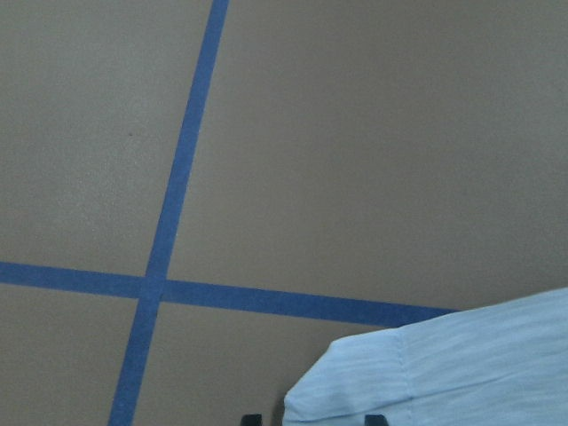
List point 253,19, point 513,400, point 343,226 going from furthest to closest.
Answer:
1. point 253,19
2. point 343,226
3. point 513,400

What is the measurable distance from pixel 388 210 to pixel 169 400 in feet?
0.405

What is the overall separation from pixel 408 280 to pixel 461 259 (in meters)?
0.025

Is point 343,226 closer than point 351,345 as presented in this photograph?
No

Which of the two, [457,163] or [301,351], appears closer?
[301,351]

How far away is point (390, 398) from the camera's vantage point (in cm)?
15.7

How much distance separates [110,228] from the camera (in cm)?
19.8

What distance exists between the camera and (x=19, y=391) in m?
0.173

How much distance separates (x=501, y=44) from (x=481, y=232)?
109 mm

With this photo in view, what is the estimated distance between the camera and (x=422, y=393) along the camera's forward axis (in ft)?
0.514

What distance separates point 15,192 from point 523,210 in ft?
0.803

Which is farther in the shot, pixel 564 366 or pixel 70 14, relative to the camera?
pixel 70 14

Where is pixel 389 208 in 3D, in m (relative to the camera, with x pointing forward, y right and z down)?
(0.189, 0.048, -0.003)

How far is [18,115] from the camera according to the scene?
0.748 ft

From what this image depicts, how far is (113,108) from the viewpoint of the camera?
8.82 inches

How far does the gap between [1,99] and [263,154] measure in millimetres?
157

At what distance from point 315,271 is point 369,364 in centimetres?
4.4

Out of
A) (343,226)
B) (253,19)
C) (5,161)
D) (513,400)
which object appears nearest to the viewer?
(513,400)

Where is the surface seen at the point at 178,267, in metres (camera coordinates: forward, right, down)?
(0.187, -0.048, 0.024)

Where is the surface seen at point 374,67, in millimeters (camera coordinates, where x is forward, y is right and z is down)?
(220, 48, -79)

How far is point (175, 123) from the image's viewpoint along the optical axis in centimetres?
21.7

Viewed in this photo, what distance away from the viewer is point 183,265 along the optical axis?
0.188m

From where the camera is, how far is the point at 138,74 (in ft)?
0.760
